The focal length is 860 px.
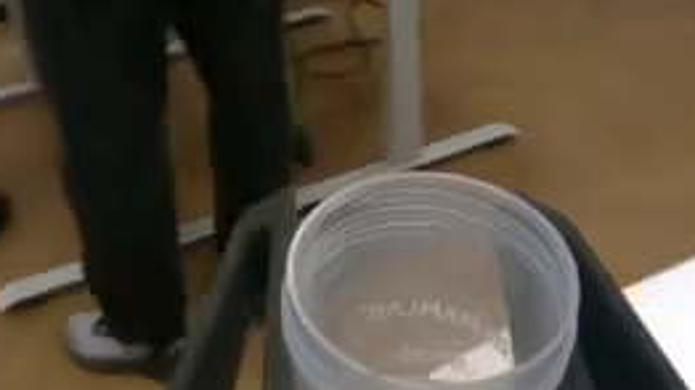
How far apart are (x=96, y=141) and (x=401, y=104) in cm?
80.2

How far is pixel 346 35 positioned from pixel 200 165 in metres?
0.771

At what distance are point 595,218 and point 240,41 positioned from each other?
0.843 m

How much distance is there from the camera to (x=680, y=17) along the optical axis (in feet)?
8.355

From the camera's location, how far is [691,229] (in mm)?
1668

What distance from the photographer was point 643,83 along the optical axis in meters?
2.202

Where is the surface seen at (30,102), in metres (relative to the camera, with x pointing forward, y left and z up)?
(2.364, 0.873, 0.253)

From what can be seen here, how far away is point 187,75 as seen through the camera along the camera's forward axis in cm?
247.2

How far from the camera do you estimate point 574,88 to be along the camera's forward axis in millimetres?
2212

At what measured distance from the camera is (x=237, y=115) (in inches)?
52.33

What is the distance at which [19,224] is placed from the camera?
6.075ft

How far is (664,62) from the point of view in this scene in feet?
7.538

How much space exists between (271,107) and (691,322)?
98.0cm

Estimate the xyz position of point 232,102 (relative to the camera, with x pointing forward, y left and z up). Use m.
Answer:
(1.319, 0.176, 0.139)

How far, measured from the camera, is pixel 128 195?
1.208 m

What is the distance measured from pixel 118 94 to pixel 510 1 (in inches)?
73.15

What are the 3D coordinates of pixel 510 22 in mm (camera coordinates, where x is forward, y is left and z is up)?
(2596, -482, 506)
